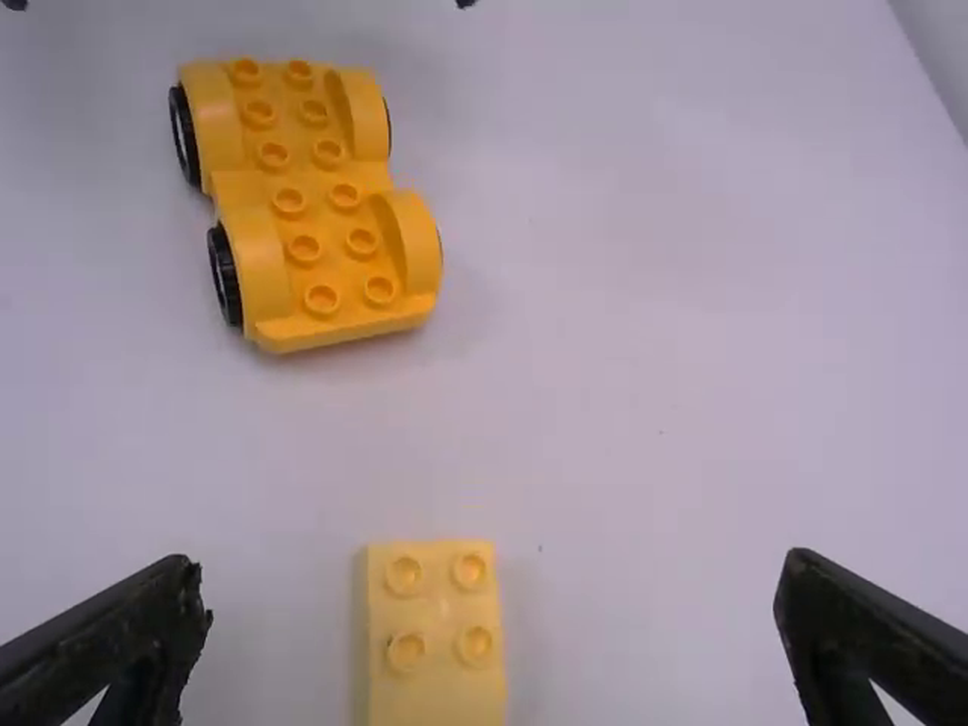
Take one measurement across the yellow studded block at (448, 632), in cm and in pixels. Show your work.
True span ≈ 3.2 cm
Endpoints: (363, 632), (501, 632)
Span in pixels = 501 - 363 = 138 px
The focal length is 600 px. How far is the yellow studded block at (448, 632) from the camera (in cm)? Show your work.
Depth = focal length * true span / span in pixels = 600 * 3.2 / 138 = 13.9 cm
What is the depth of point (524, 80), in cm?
25.7
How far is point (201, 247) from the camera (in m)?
0.17
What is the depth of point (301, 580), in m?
0.15
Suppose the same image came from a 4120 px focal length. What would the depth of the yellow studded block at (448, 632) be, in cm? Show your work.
Depth = focal length * true span / span in pixels = 4120 * 3.2 / 138 = 95.5 cm
